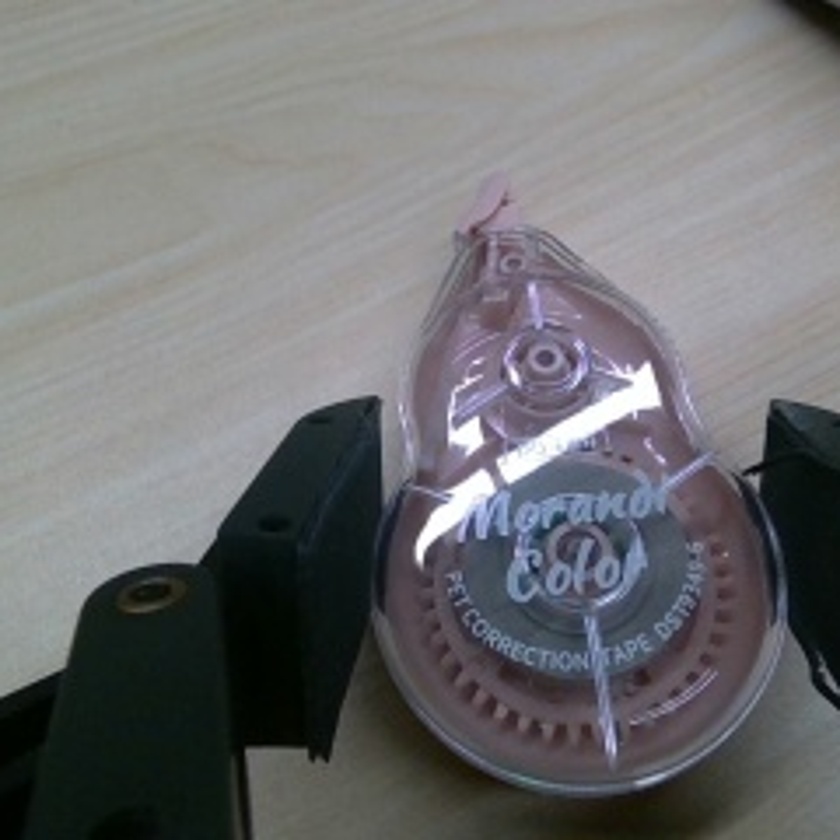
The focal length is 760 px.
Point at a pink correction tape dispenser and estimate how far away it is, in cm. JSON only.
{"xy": [579, 610], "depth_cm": 8.1}
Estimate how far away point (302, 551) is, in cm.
6.9
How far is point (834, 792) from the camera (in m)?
0.10
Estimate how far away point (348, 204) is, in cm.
14.9
